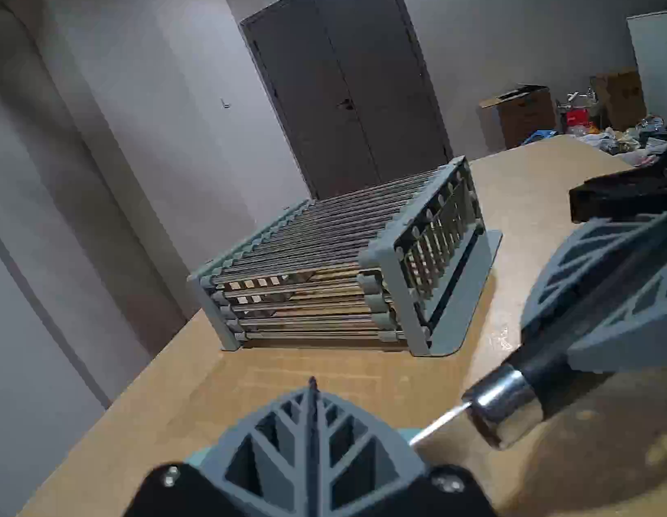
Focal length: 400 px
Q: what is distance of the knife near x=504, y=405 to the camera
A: Close to 10.2 cm.
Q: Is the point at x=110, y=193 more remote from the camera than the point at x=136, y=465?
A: yes
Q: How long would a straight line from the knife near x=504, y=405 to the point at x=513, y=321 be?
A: 20.0 cm
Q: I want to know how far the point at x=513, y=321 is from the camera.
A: 28.3 cm or so.
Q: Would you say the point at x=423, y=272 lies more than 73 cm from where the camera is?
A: no
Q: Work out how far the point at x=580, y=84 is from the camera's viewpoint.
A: 343.8 cm, roughly.
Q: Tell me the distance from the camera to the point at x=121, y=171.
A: The point at x=121, y=171 sits about 181.8 cm away.
